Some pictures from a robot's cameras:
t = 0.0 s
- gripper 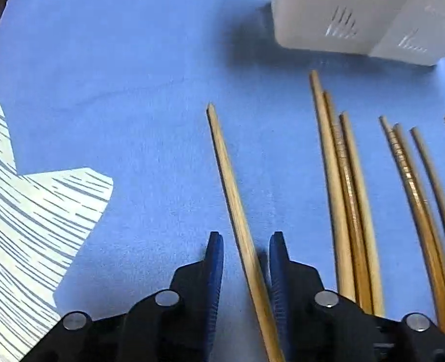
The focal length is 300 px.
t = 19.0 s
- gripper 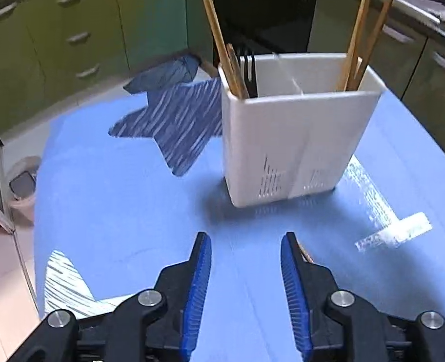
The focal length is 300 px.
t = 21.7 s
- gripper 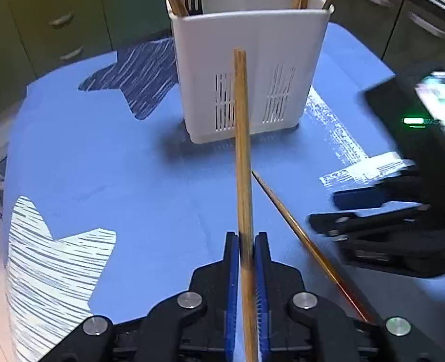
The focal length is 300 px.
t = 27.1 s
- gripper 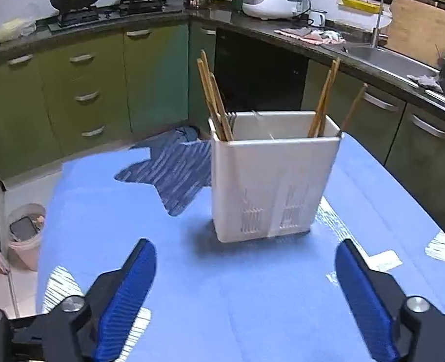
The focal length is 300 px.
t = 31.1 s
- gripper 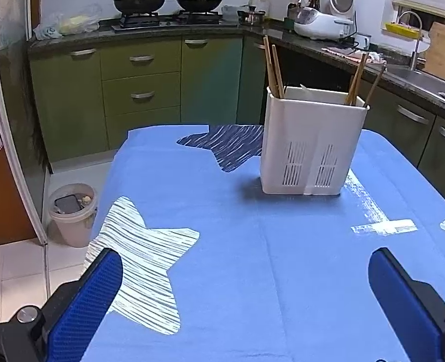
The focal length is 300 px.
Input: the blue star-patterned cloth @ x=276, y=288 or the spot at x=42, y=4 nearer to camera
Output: the blue star-patterned cloth @ x=276, y=288
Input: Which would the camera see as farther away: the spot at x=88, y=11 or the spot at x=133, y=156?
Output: the spot at x=88, y=11
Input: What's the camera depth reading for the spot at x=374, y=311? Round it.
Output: 29 centimetres
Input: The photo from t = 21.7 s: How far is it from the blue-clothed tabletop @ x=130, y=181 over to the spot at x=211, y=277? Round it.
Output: 24 centimetres
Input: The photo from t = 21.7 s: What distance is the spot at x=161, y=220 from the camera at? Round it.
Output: 29 centimetres
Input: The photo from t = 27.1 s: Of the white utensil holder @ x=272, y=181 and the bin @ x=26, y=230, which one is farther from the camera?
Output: the bin
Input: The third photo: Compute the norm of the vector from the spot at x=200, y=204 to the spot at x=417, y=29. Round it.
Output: 76 centimetres
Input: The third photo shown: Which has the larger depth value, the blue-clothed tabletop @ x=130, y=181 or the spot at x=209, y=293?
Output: the blue-clothed tabletop @ x=130, y=181
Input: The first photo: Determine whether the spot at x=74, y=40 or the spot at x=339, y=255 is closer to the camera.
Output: the spot at x=339, y=255
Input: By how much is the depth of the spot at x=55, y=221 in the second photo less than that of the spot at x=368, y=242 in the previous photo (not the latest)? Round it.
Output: 6 centimetres
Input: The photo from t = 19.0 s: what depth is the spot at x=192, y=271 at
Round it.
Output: 10 centimetres
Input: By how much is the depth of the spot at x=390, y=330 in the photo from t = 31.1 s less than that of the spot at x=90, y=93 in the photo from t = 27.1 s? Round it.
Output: 122 centimetres
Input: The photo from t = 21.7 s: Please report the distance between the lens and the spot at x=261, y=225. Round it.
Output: 29 centimetres
